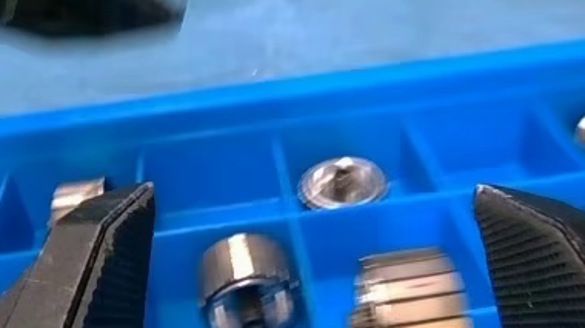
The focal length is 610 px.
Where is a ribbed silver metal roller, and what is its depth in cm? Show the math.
Position in the image: (247, 277)
Edge pixels: (200, 287), (294, 287)
Size in pixels = 294 - 200 = 94 px
Physical size ≈ 3.0 cm
Distance from the camera = focal length · physical size / size in pixels = 610 · 3.0 / 94 = 19.5 cm
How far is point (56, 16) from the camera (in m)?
0.112
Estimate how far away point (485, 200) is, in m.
0.102
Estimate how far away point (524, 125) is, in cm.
25.4
